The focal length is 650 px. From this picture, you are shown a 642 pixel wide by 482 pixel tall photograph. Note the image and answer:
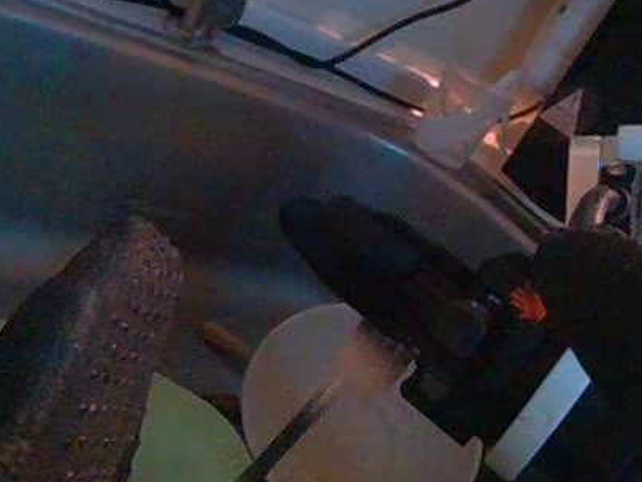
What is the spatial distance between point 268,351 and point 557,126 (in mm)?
324

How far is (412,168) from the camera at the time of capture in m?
0.537

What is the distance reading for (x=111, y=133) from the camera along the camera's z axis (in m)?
0.421

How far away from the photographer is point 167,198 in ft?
1.524

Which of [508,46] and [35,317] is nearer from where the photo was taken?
[35,317]

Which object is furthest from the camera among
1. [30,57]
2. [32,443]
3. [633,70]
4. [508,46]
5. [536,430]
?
[508,46]

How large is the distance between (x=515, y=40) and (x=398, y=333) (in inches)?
21.77

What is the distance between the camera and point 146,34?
0.421 metres

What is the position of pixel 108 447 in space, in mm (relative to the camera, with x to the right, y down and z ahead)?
(-24, 23, 73)

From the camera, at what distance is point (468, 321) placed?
18.5 centimetres

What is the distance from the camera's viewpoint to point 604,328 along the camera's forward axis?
0.089 metres

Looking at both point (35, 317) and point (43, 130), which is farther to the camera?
point (43, 130)

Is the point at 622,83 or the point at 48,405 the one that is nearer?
the point at 48,405

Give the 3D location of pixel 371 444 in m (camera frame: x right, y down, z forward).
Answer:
(0.034, 0.136, 0.436)

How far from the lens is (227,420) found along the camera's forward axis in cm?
41.7

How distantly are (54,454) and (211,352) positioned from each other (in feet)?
1.357

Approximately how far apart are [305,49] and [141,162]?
7.77 inches

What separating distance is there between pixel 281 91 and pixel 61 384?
1.420ft

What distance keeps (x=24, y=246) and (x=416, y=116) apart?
14.42 inches

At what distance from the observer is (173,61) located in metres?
0.421

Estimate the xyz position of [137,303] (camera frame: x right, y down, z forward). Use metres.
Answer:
(-0.024, 0.008, 0.085)

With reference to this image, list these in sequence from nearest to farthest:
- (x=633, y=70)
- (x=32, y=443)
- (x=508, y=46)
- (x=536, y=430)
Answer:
1. (x=32, y=443)
2. (x=536, y=430)
3. (x=633, y=70)
4. (x=508, y=46)

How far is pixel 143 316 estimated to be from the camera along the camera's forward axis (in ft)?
0.284
